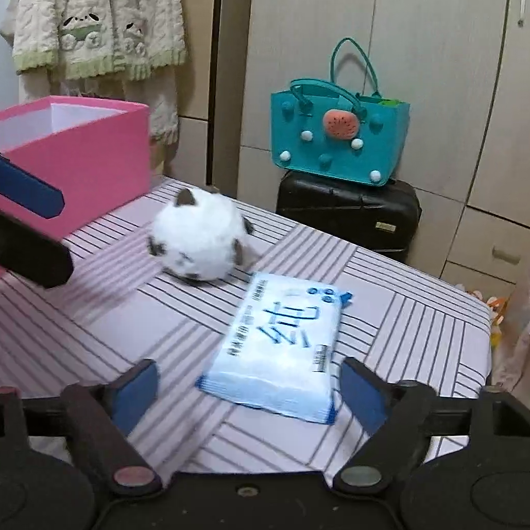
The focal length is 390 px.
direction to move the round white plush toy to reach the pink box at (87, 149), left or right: left
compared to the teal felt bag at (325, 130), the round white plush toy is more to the left in this shot.
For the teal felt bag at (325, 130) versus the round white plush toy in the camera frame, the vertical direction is up.
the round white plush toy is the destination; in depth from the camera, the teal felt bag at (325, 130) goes closer
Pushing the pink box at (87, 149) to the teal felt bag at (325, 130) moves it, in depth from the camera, farther
